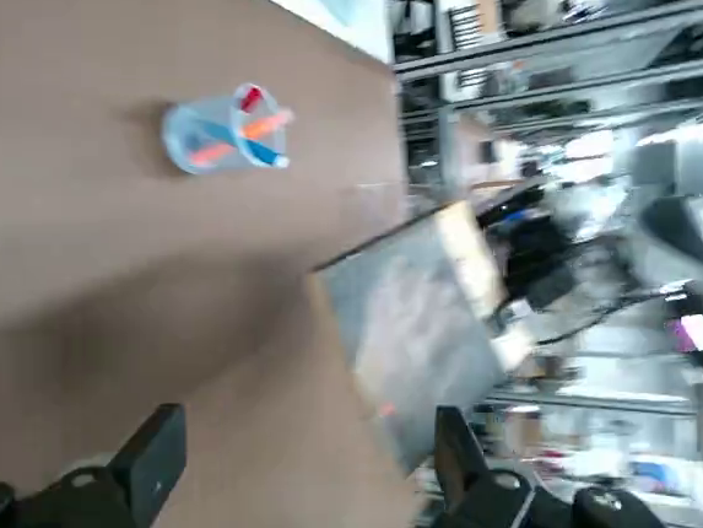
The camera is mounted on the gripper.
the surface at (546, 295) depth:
49.2 centimeters
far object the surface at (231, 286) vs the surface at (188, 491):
the surface at (231, 286)
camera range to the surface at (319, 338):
82.3 centimeters
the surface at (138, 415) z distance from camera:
47.5 centimeters
